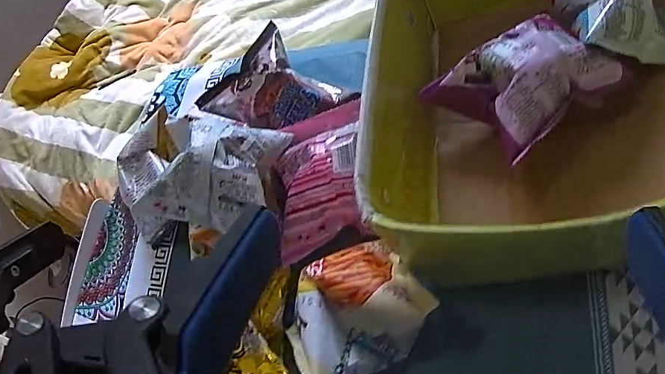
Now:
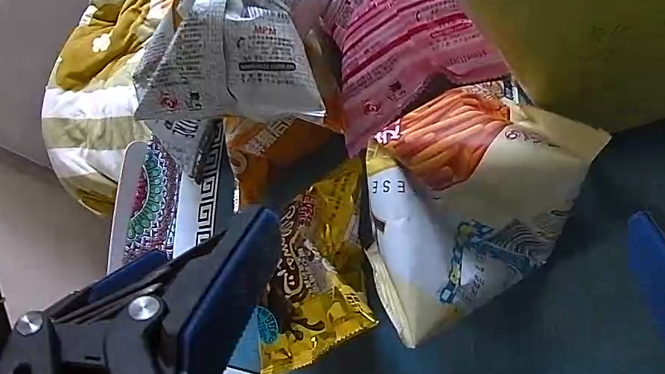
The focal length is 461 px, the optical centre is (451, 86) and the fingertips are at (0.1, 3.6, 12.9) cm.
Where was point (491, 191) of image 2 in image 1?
[371, 315]
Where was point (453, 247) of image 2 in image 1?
[346, 343]
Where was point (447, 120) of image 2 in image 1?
[352, 270]
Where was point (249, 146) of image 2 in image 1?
[209, 241]
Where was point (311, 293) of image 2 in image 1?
[248, 354]
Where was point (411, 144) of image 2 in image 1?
[328, 280]
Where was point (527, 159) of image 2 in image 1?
[393, 305]
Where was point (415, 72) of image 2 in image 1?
[336, 220]
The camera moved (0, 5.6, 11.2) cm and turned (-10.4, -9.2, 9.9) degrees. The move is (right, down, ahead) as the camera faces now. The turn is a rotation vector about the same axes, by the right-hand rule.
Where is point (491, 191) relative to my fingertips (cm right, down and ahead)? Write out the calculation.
Same point in image 1: (371, 315)
Lens distortion: too large to triangulate
Depth by eye ≈ 16.5 cm
Right of the camera = (x - centre x) · depth / focal length = (491 - 451) · 16.5 / 461 = 1.4 cm
Down from the camera = (y - centre y) · depth / focal length = (191 - 86) · 16.5 / 461 = 3.8 cm
From the fingertips = (right, down, depth) - fingertips = (1.4, 3.8, 16.5) - (0.1, 3.6, 12.9) = (1.3, 0.2, 3.6) cm
Would closing now pinch that exact spot? no
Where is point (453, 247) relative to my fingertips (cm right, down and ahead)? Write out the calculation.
Same point in image 1: (346, 343)
Lens distortion: too large to triangulate
Depth by eye ≈ 16.4 cm
Right of the camera ≈ 0.1 cm
Down from the camera ≈ 6.0 cm
From the fingertips = (right, down, depth) - fingertips = (0.1, 6.0, 16.4) - (0.1, 3.6, 12.9) = (0.0, 2.4, 3.5) cm
Would closing now pinch that exact spot? no
